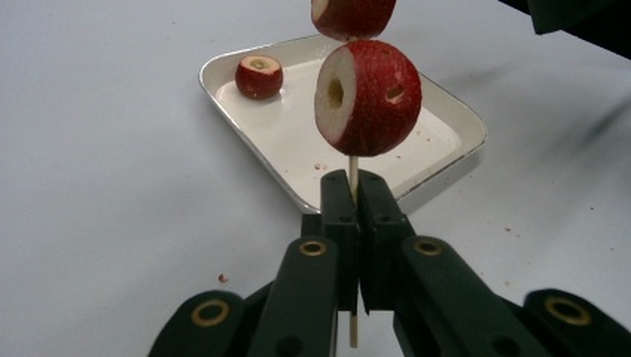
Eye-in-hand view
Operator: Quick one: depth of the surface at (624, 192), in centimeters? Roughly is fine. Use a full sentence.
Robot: The z-distance from the camera to the surface at (624, 192) is 22 centimetres.
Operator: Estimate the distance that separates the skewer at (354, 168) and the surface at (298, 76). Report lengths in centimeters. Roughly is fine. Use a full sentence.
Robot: Between the skewer at (354, 168) and the surface at (298, 76), the distance is 17 centimetres.
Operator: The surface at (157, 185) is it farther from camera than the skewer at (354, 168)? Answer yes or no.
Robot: Yes
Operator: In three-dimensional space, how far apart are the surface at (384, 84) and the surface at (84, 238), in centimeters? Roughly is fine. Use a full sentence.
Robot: The direct distance between the surface at (384, 84) and the surface at (84, 238) works out to 14 centimetres.
